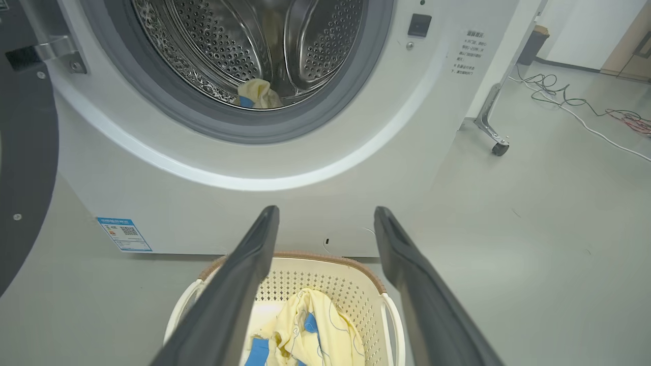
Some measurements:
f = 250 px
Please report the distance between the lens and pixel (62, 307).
Looks like 43.6 cm.

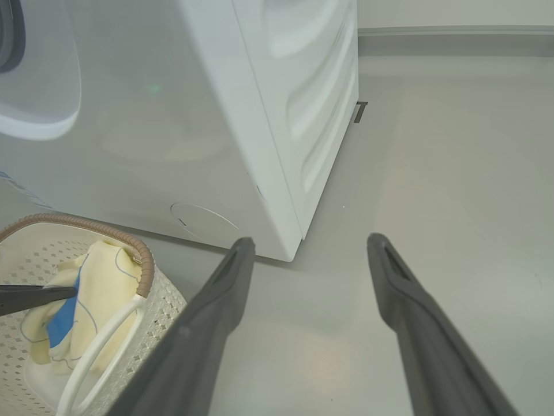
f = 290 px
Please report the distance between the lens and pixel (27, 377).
Looks like 40.7 cm.

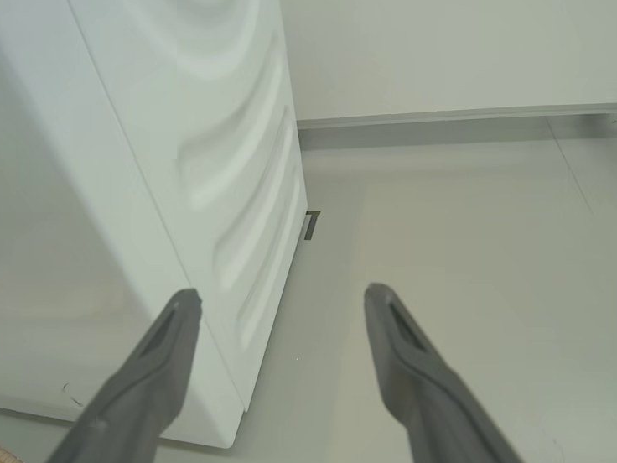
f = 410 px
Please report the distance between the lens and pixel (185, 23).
Looks like 29.9 cm.

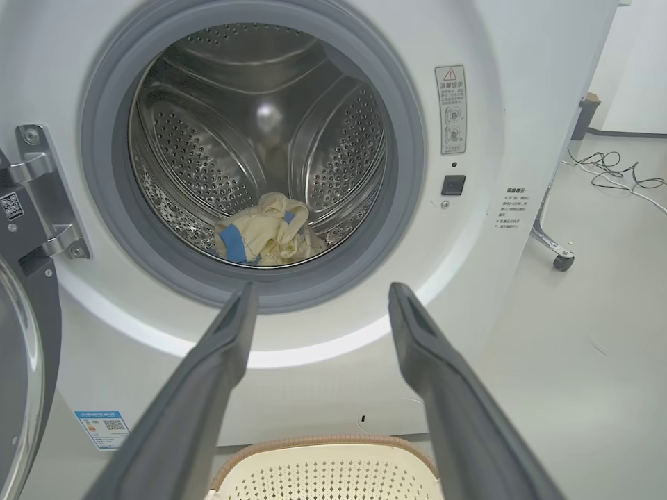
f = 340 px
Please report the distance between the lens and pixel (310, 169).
Looks like 69.9 cm.

